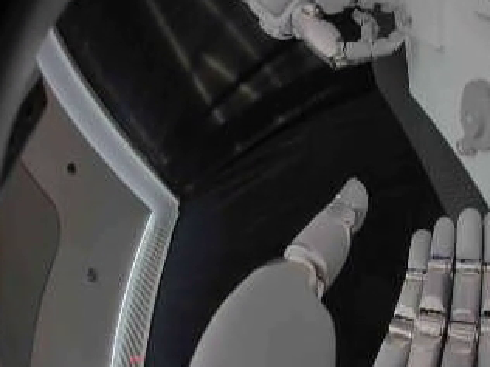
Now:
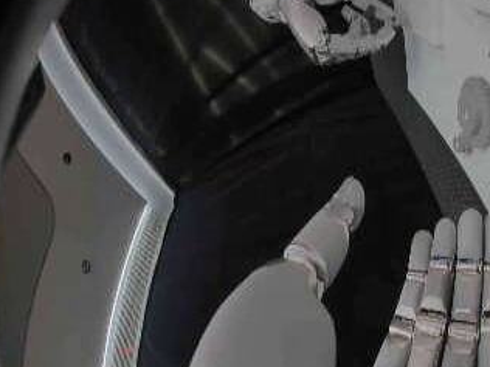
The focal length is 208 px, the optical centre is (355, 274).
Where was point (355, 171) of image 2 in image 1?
[358, 173]
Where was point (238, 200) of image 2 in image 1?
[242, 207]
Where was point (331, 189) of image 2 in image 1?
[333, 191]
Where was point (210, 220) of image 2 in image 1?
[214, 227]
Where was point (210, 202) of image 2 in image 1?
[214, 209]
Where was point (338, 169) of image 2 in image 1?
[341, 172]
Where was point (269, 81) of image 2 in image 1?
[271, 88]
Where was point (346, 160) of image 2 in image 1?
[349, 164]
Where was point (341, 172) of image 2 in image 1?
[344, 175]
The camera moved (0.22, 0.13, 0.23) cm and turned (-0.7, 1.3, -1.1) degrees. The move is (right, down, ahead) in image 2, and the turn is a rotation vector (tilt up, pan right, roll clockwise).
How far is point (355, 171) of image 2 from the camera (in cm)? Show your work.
Match in image 1: (358, 173)
Lens distortion: too large to triangulate
Depth by eye ≈ 97.0 cm
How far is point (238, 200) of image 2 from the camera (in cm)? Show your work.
Match in image 1: (242, 207)
Lens distortion: too large to triangulate
Depth by eye ≈ 111.3 cm
